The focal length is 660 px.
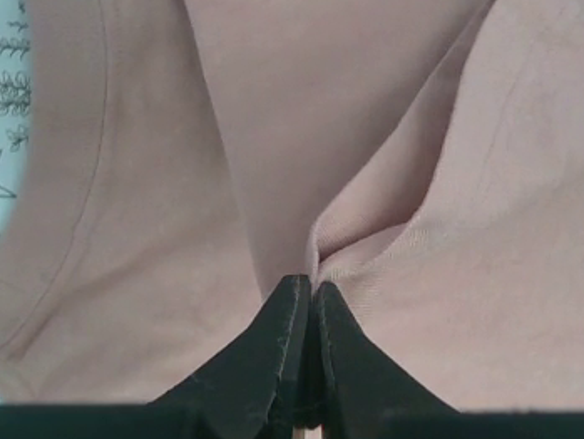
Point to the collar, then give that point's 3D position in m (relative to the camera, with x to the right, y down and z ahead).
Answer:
(76, 91), at (-0.069, -0.041, 0.213)

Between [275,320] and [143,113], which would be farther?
[143,113]

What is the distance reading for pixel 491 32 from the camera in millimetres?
228

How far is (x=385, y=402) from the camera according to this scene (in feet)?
0.260

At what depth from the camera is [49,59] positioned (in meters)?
0.209

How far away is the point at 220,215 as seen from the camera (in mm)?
235

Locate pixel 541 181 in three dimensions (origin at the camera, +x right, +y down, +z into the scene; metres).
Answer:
(0.096, -0.014, 0.249)

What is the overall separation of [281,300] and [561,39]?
0.169 meters

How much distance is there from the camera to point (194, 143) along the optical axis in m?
0.226

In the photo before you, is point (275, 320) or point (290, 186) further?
point (290, 186)

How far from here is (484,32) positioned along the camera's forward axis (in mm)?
227

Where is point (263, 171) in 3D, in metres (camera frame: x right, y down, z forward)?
(-0.010, -0.016, 0.227)

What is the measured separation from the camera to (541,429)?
32mm

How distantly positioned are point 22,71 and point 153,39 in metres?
0.042

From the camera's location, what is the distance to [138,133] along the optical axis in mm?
221

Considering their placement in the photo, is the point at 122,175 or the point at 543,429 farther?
the point at 122,175
